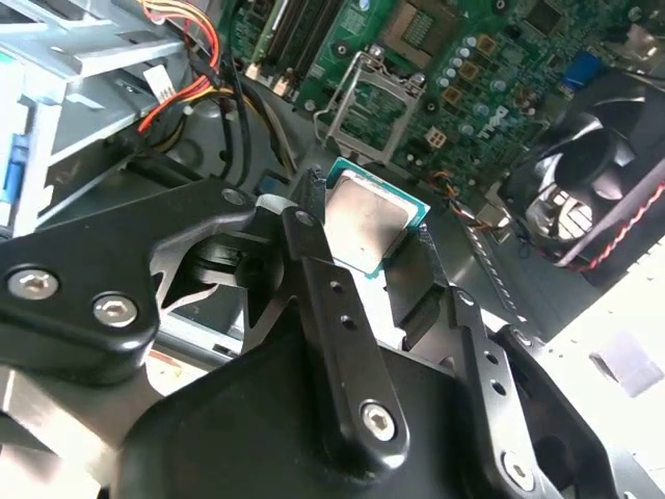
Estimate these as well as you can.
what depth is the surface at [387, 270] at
15.5 centimetres.
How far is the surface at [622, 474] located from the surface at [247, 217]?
9.8 centimetres.
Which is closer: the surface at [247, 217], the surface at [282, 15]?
The surface at [247, 217].
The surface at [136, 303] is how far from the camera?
6.8 centimetres.
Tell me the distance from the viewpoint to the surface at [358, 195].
14.2 centimetres.
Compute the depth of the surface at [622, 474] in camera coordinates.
8.0 centimetres.
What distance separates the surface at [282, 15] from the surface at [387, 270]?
19.1 centimetres.
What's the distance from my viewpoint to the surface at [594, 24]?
26.8 centimetres.
